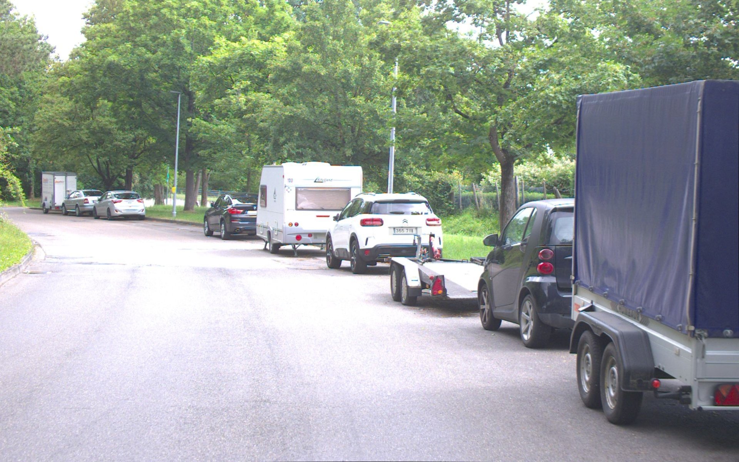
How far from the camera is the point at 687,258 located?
837cm

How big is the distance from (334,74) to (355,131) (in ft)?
7.70

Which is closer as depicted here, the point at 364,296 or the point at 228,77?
the point at 364,296

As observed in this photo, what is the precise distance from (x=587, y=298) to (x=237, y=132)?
153 feet

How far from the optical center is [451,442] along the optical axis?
28.1 ft

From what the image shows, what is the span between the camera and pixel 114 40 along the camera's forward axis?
6816cm

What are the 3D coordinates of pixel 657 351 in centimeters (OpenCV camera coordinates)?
(194, 83, 879)

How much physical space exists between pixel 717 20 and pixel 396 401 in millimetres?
8314

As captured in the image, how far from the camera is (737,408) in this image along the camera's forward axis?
7.79 meters

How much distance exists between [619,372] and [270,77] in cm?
4350

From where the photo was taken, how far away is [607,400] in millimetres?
9550

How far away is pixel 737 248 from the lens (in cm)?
794

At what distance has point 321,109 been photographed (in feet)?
146

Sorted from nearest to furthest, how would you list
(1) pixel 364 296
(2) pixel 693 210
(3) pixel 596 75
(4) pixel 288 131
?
(2) pixel 693 210
(1) pixel 364 296
(3) pixel 596 75
(4) pixel 288 131

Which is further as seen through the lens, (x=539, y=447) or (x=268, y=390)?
(x=268, y=390)

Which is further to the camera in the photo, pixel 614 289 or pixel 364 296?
pixel 364 296

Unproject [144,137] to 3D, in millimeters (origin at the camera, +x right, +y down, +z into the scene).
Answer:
(-12602, -4997, 74723)

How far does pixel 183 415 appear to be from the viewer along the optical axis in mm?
9557

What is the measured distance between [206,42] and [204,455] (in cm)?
5741

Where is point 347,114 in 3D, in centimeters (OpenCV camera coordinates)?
(-68, -379, 4497)

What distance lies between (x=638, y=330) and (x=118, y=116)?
67.8 meters

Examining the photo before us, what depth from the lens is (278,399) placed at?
10.2 metres

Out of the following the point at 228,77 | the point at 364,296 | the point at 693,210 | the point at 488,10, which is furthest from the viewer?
the point at 228,77
